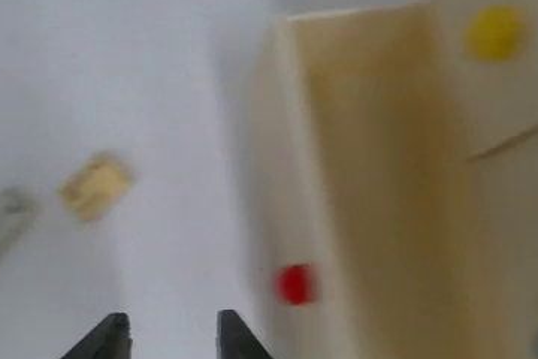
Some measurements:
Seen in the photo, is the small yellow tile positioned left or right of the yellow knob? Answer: left
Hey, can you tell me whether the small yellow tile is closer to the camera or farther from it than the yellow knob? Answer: farther
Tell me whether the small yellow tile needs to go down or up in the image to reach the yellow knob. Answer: up
